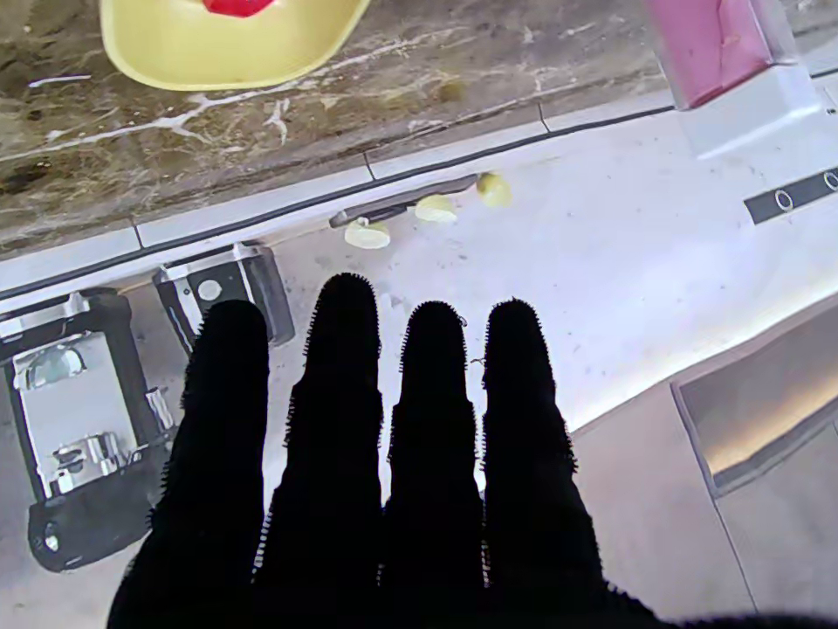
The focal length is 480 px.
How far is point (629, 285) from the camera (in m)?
0.577
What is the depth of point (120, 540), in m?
0.385
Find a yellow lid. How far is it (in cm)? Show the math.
Location: (230, 43)
Endpoints: (104, 45), (341, 45)
Span in the image = 341 - 104 = 237 px
Physical span ≈ 9.4 cm
Distance = focal length * physical span / span in the image = 480 * 9.4 / 237 = 19.0 cm
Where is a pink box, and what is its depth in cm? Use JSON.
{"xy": [710, 43], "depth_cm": 28.0}
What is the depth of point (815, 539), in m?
0.604
